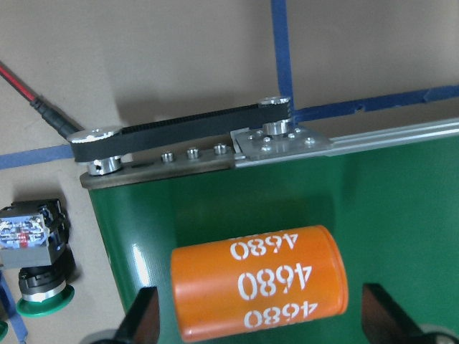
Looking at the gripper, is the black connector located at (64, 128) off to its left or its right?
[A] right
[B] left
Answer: [B] left
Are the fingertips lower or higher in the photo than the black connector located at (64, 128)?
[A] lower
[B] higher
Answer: [A] lower
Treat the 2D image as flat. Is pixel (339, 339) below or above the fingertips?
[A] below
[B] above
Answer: [A] below
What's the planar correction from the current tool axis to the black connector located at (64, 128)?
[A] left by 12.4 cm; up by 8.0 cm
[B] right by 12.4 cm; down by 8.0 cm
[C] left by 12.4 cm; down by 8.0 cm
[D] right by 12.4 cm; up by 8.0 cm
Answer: [A] left by 12.4 cm; up by 8.0 cm
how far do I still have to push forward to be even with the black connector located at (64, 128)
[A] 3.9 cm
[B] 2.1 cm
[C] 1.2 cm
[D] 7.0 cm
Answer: [D] 7.0 cm
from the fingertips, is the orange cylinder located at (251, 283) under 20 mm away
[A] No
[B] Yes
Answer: [B] Yes
